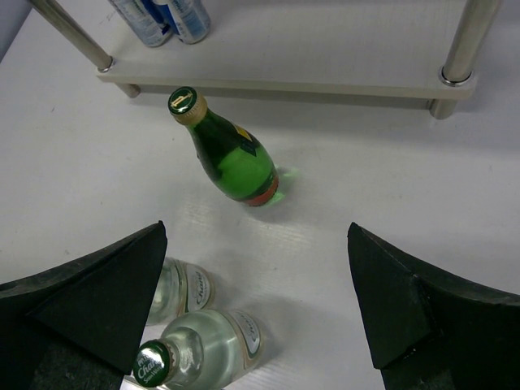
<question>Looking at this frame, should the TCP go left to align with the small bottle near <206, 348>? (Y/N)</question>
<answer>Y</answer>
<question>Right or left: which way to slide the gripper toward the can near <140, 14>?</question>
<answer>left</answer>
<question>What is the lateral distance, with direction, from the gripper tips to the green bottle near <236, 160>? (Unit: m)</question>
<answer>left: 0.024 m</answer>
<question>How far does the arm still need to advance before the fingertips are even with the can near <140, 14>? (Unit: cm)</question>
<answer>35.2 cm</answer>
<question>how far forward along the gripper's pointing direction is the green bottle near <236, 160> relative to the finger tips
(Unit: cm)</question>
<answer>13.3 cm</answer>
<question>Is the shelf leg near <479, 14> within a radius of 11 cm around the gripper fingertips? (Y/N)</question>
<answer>N</answer>
